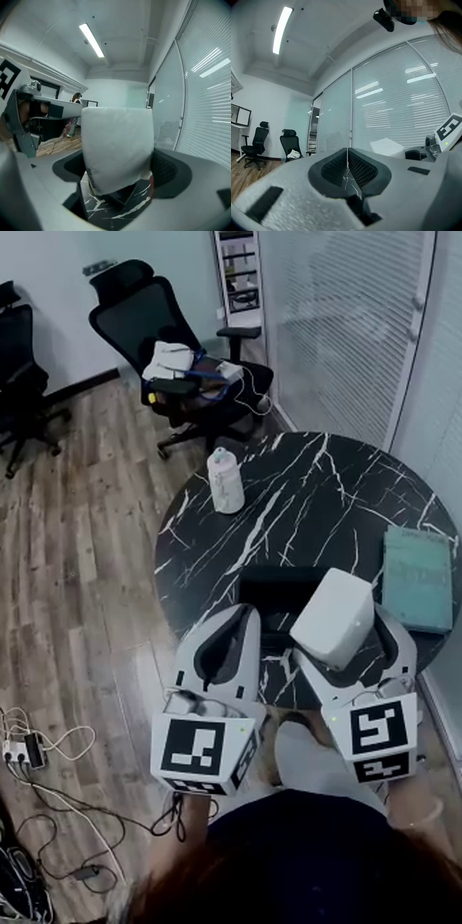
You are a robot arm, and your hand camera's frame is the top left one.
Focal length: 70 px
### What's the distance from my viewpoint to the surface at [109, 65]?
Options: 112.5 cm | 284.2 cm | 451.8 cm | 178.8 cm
284.2 cm

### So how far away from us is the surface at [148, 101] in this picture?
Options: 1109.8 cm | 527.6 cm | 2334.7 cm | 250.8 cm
250.8 cm

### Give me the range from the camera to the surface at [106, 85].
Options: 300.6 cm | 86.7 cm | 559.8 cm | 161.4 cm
300.6 cm

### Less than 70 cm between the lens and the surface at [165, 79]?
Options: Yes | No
No

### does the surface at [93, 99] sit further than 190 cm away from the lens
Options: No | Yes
Yes

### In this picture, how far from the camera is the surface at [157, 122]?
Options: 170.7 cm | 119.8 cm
119.8 cm

